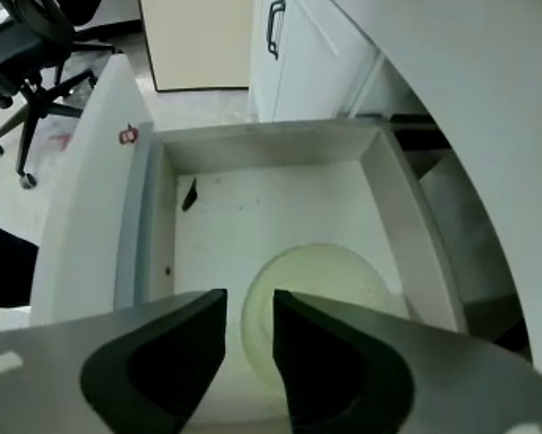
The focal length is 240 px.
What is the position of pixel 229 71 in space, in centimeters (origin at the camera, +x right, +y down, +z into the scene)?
(-19.1, -66.8, 95.4)

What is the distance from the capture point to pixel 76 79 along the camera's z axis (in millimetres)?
854

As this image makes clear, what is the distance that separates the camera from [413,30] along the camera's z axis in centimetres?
11.6

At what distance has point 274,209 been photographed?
0.798 feet

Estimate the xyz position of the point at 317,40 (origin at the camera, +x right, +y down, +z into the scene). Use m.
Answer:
(0.064, -0.225, 0.251)

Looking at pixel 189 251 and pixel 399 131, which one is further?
pixel 399 131

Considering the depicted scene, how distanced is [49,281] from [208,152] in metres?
0.171

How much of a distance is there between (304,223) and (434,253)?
0.395 feet

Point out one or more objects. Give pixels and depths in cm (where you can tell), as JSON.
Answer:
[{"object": "open drawer", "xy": [260, 142], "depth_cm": 21.9}, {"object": "round pale-green dish", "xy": [330, 281]}]

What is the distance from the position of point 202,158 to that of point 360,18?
0.666 feet

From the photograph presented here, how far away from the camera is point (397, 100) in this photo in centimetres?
22.4

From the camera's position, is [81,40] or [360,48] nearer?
[360,48]

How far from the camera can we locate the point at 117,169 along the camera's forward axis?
0.139m

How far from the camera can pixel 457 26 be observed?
3.35 inches

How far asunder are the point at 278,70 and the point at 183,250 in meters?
0.432

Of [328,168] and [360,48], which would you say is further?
[328,168]

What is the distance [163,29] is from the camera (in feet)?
2.434

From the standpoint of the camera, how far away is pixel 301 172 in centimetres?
26.0
